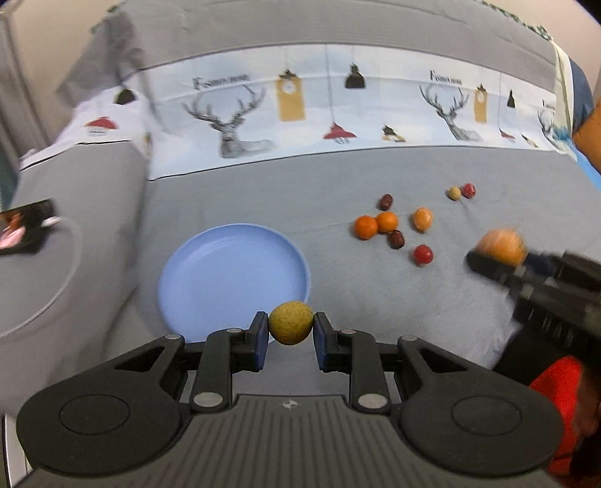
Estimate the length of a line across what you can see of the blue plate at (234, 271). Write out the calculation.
Physical size: about 19.8 cm
Opposite edges: (160, 308), (297, 247)
Size in pixels = sqrt((297 - 160)^2 + (308 - 247)^2) = 150 px
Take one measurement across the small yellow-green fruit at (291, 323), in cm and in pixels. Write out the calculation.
Physical size: about 2.3 cm
Opposite edges: (291, 301), (291, 345)
Size in pixels = 345 - 301 = 44 px
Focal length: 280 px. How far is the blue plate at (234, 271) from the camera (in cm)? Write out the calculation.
Distance from the camera = focal length * physical size / size in pixels = 280 * 19.8 / 150 = 37.0 cm
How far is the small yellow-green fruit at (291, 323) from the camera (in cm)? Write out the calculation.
Distance from the camera = focal length * physical size / size in pixels = 280 * 2.3 / 44 = 14.6 cm
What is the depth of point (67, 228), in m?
0.252
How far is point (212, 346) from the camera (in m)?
0.088
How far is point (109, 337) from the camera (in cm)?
25.6
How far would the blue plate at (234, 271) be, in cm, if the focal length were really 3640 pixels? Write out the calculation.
Distance from the camera = focal length * physical size / size in pixels = 3640 * 19.8 / 150 = 480.5 cm
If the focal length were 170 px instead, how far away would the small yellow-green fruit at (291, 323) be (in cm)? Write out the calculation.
Distance from the camera = focal length * physical size / size in pixels = 170 * 2.3 / 44 = 8.9 cm
